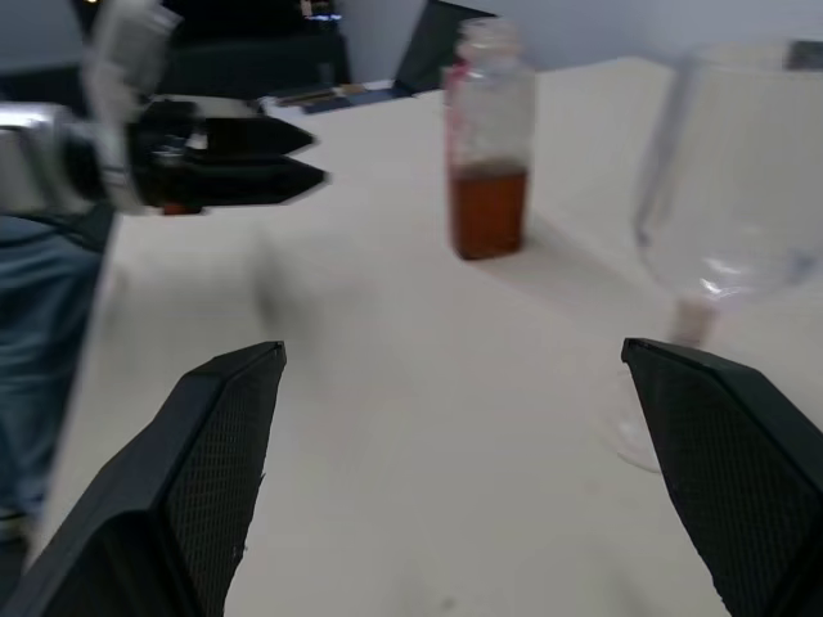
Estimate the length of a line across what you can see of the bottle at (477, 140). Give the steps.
Physical span ≈ 5.6 cm
Endpoints: (445, 140), (531, 140)
Span in the image = 531 − 445 = 86 px
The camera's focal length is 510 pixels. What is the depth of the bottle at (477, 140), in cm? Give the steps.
Depth = focal length × physical span ÷ span in the image = 510 × 5.6 ÷ 86 = 33.2 cm
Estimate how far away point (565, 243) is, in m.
0.391
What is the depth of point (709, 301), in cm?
18.4
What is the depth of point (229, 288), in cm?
37.8
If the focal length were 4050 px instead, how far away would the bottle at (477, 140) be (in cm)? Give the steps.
Depth = focal length × physical span ÷ span in the image = 4050 × 5.6 ÷ 86 = 263.7 cm
